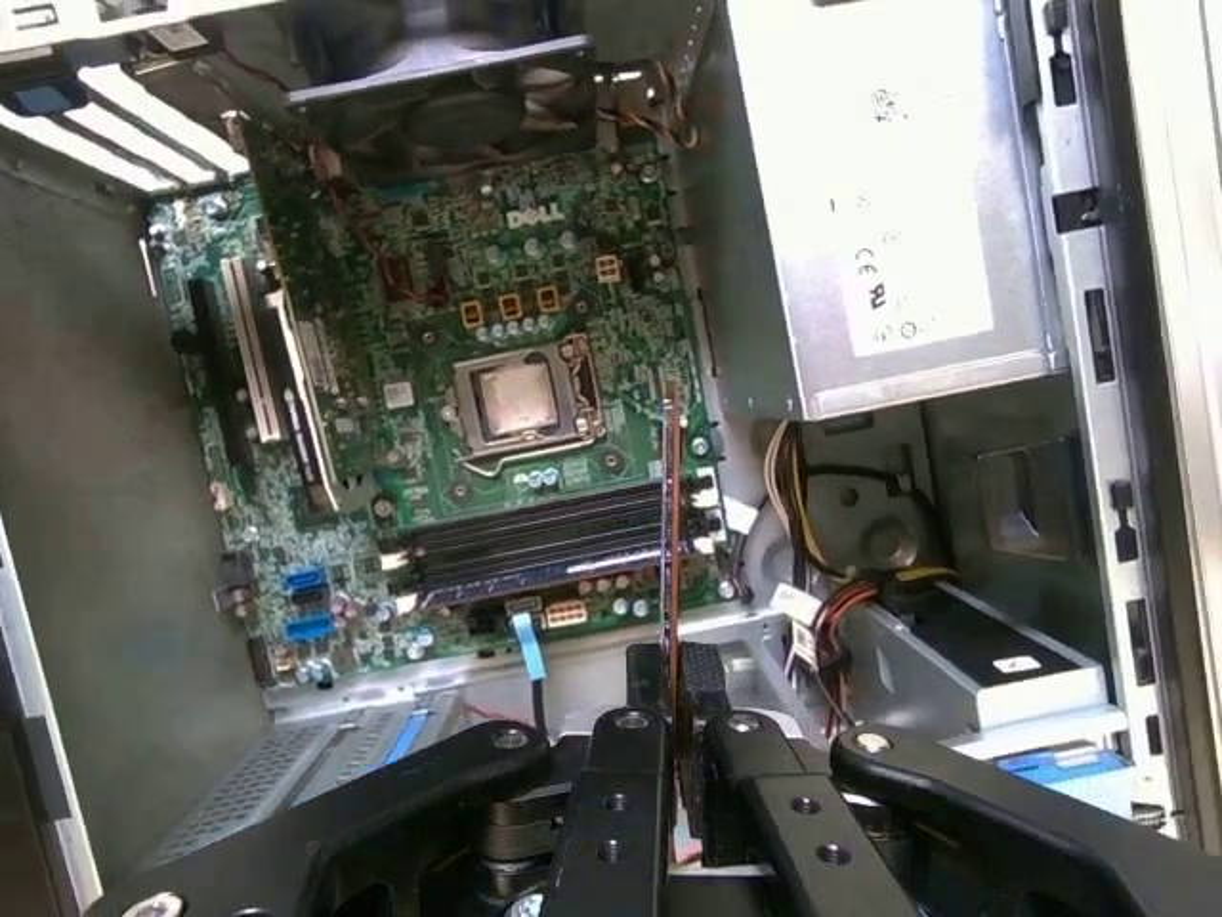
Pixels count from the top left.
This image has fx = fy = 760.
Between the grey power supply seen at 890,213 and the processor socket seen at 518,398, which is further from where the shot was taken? The processor socket is farther.
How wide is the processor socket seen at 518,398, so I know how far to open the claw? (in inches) Approximately 2.6 in.
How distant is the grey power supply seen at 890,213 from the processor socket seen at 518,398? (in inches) Looks like 7.6 in.
